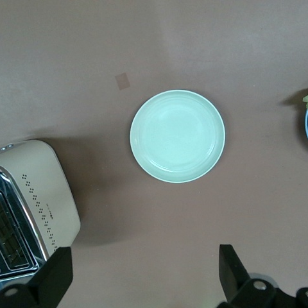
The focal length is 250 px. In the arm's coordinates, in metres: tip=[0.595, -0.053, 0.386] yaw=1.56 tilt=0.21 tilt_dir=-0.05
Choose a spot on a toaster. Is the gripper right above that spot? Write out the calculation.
Toaster: pixel (20, 205)
Spot straight below the gripper: (159, 132)
Offset right in the picture: about -0.219 m
Offset up in the picture: about -0.078 m
Picture right, in the arm's axes = (cos(yaw), sin(yaw)) = (cos(1.56), sin(1.56)) = (0.011, 1.000)
Picture up, in the arm's axes = (-sin(yaw), cos(yaw)) = (-1.000, 0.011)
Move = offset right * picture right + offset up * picture up = -0.219 * (0.011, 1.000) + (-0.078) * (-1.000, 0.011) = (0.076, -0.220) m
Target = tip + move = (0.595, -0.053) + (0.076, -0.220) = (0.671, -0.273) m
Distance to move = sqrt(0.076^2 + (-0.220)^2) = 0.233 m
Lined up (within 0.02 m)? 0.233 >= 0.02, so no
